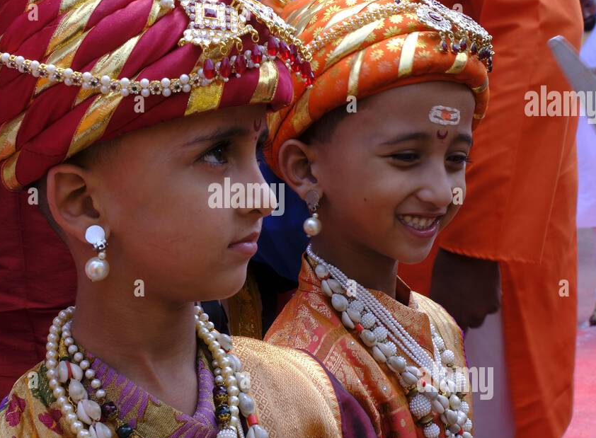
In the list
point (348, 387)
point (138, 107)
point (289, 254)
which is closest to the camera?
point (138, 107)

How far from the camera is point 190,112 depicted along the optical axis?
130 cm

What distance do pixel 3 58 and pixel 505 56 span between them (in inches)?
55.6

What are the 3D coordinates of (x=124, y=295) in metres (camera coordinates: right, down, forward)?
(-0.26, 0.11, 1.38)

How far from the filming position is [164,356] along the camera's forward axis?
56.2 inches

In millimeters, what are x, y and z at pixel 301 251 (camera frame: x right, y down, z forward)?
(7, 78, 2224)

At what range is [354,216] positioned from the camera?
1.89 m

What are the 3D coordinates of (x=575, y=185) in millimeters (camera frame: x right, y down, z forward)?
(761, -91, 2614)

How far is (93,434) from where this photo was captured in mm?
1293

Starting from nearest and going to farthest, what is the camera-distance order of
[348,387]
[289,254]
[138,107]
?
[138,107]
[348,387]
[289,254]

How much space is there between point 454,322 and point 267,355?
71 cm

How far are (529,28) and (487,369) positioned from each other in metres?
0.87

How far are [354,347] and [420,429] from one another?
215 mm

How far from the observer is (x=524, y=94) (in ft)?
7.63

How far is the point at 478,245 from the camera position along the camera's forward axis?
235 centimetres

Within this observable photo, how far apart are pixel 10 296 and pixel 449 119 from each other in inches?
37.8

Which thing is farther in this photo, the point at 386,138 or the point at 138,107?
the point at 386,138

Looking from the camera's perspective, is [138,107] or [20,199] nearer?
[138,107]

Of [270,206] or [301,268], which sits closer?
[270,206]

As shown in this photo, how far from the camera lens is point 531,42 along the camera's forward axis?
233 centimetres

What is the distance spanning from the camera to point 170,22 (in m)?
1.30

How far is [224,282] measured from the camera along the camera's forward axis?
4.42ft

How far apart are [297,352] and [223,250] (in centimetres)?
37
